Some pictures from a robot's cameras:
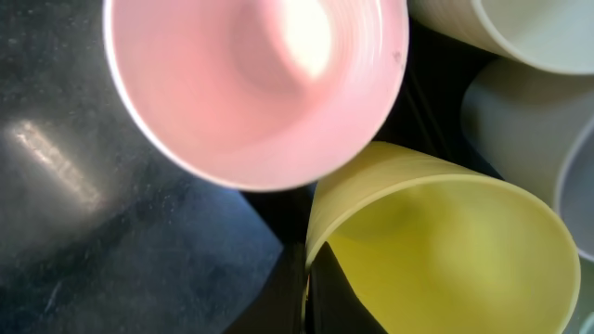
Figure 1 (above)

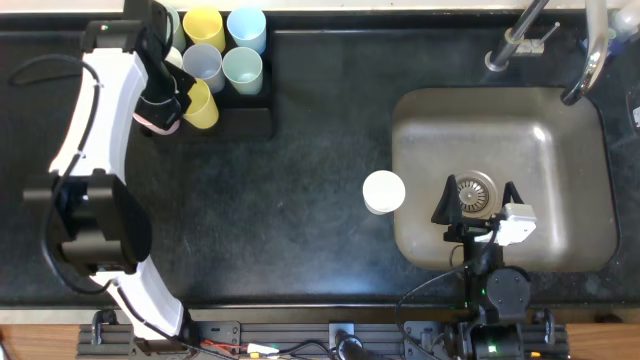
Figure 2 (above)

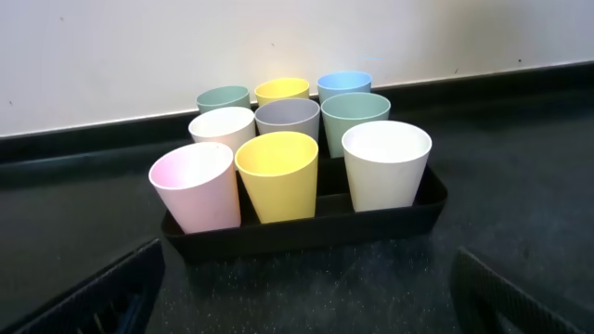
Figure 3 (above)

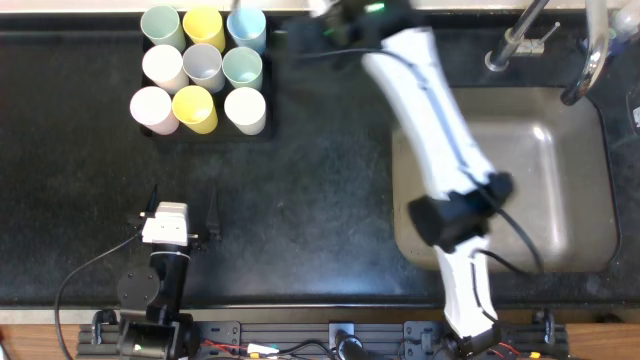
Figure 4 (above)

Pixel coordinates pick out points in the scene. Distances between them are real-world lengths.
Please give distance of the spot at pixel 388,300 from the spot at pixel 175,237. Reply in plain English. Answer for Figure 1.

Roughly 13.9 centimetres in a straight line.

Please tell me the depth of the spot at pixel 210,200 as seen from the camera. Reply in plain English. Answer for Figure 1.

It's about 19.0 centimetres away.

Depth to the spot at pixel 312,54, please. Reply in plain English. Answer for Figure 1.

Roughly 14.5 centimetres from the viewpoint.

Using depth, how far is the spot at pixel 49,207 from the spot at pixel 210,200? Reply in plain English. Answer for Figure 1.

Roughly 10.4 centimetres in a straight line.

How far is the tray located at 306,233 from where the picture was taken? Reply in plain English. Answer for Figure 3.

The tray located at 306,233 sits about 26.6 centimetres away.

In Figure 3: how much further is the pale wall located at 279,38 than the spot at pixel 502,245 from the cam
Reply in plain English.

17.6 centimetres.

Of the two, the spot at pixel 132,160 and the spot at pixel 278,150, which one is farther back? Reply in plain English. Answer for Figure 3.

The spot at pixel 132,160 is farther.

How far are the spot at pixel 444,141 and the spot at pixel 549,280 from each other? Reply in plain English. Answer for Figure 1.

That's roughly 10.0 centimetres.

